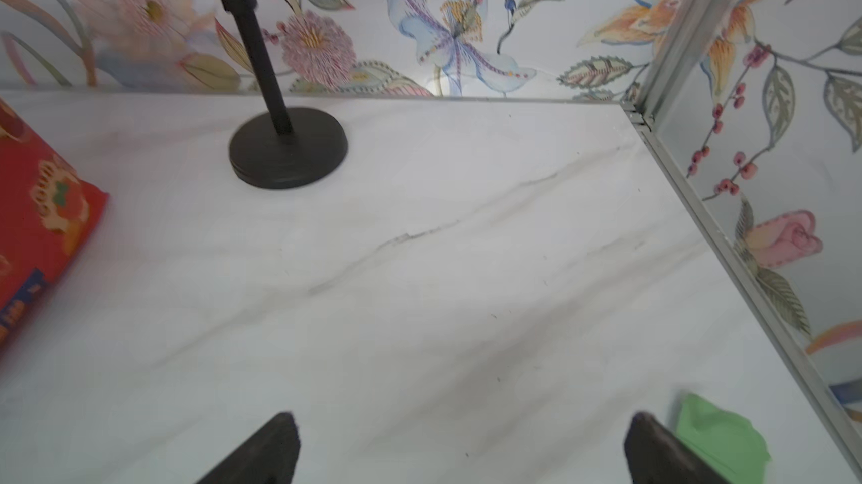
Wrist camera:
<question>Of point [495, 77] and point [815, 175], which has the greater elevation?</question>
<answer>Of point [495, 77] and point [815, 175], point [815, 175] is higher.</answer>
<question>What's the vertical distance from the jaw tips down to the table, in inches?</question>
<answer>The fingertips are 5.2 in off the table.</answer>
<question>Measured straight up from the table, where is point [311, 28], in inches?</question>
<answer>Relative to the table, the height of point [311, 28] is 2.1 in.</answer>
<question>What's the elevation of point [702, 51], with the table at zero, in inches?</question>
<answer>Relative to the table, the height of point [702, 51] is 2.6 in.</answer>
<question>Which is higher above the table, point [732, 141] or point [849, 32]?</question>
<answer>Of point [732, 141] and point [849, 32], point [849, 32] is higher.</answer>
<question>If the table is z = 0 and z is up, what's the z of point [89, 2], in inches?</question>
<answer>Relative to the table, the height of point [89, 2] is 2.8 in.</answer>
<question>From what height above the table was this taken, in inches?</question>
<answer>The camera is 9.3 in above the table.</answer>
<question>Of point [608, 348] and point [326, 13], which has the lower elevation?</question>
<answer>The one that's lower is point [608, 348].</answer>
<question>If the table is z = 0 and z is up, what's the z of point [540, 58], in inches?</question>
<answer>Measured up from the table, point [540, 58] is at 1.1 in.</answer>
